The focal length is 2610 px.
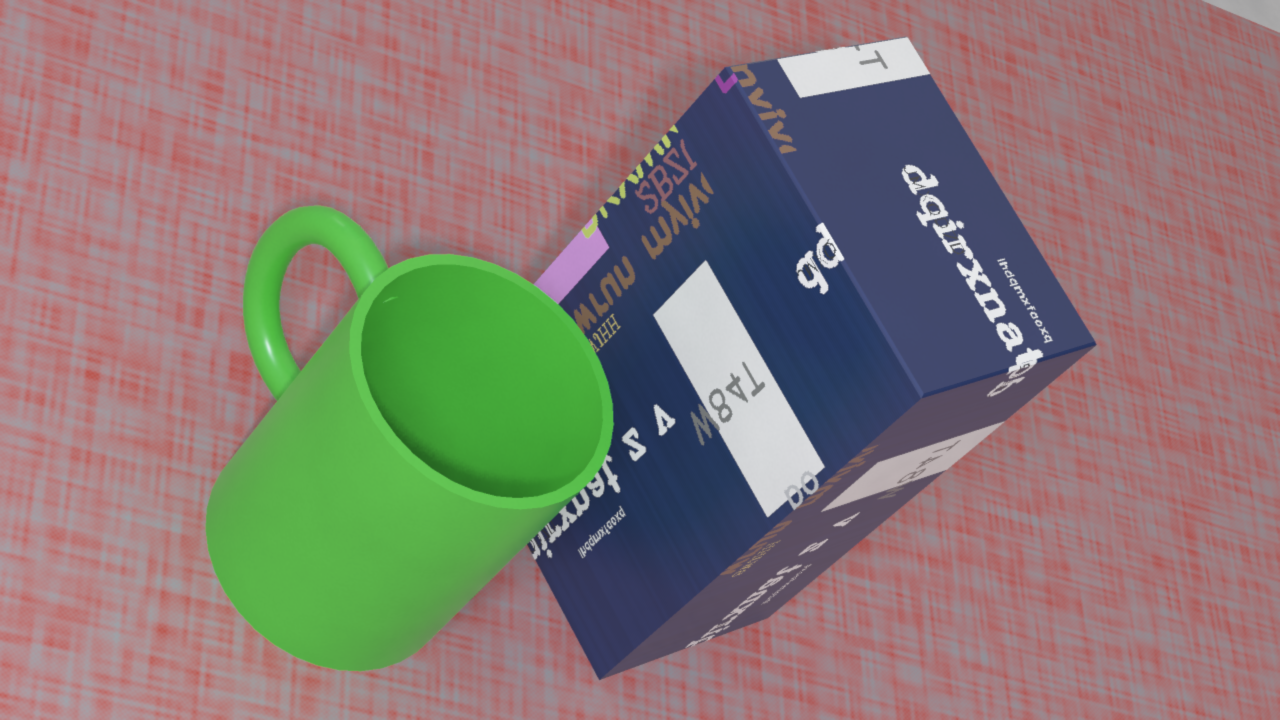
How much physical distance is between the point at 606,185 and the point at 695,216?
0.572ft

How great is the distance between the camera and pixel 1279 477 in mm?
927

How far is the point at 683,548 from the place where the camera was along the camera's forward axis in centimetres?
68.7

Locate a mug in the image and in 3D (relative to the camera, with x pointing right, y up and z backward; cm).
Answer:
[349,491], at (-7.0, -3.2, -62.9)

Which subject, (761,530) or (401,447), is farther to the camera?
(761,530)

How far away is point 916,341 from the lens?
622 mm

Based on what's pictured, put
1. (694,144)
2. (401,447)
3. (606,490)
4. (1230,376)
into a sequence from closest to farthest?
(401,447) → (694,144) → (606,490) → (1230,376)

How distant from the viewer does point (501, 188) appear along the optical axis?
806 mm

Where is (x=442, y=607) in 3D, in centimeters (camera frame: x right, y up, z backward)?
(-5.0, -6.3, -66.5)

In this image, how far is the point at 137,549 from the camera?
67.1cm

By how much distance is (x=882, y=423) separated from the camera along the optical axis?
625mm

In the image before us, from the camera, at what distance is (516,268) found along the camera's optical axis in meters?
0.791

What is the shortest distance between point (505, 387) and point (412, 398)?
0.102ft

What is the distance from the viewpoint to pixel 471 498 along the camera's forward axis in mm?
617

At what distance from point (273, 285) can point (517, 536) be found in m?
0.103

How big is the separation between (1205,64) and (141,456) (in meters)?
0.523

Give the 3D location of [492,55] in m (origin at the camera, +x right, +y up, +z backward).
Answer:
(-0.047, 0.097, -0.835)

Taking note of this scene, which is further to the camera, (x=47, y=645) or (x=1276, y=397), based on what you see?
(x=1276, y=397)
